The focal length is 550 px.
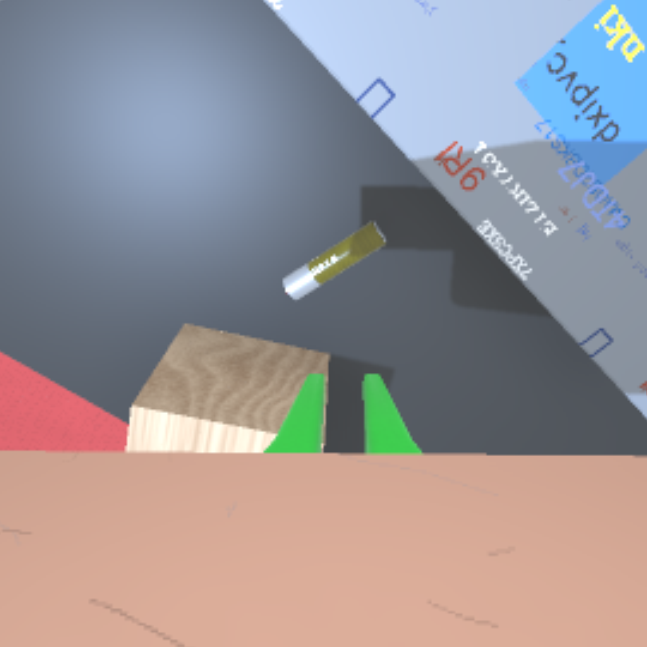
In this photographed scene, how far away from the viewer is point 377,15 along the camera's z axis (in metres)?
0.13

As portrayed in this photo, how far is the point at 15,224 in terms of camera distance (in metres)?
0.23

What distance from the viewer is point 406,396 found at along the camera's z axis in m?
0.25

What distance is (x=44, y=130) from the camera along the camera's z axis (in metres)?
0.21

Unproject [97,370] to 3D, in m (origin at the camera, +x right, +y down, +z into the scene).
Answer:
(-0.099, 0.019, 0.253)

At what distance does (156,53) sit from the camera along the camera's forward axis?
0.645ft

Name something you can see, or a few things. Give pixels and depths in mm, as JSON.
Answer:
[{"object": "battery", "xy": [334, 259], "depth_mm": 216}]

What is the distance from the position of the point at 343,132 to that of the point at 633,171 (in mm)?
104

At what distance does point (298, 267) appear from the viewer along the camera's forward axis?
0.751 ft

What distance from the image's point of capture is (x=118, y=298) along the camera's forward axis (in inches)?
9.36

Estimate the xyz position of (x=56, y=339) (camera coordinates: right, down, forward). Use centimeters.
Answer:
(-11.5, 0.5, 24.7)

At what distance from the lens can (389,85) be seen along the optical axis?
0.445 ft
